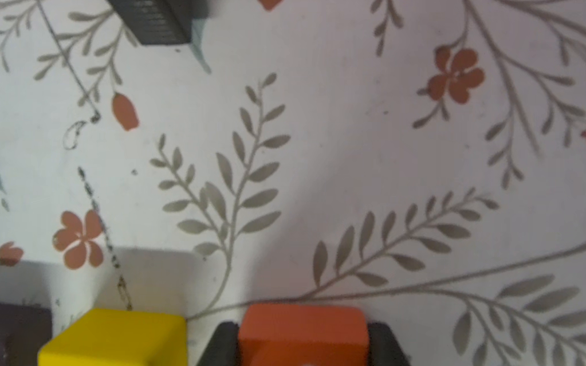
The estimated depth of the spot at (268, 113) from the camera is 9.8 cm.
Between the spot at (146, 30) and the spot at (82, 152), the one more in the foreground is the spot at (146, 30).
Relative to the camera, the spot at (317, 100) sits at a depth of 9.5 cm.
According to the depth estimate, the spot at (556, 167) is 8.9 cm from the camera.
